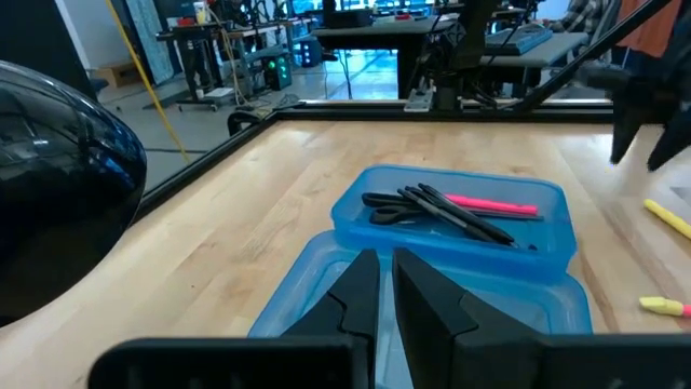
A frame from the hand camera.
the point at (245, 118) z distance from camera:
72.2 centimeters
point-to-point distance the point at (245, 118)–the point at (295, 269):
50.8 centimeters
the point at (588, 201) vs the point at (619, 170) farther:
The point at (619, 170)
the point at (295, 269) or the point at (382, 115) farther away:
The point at (382, 115)
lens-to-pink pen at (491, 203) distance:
38.8 centimeters
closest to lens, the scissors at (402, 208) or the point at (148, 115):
The scissors at (402, 208)
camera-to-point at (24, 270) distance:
15.5 centimeters
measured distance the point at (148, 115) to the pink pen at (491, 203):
469.3 centimeters
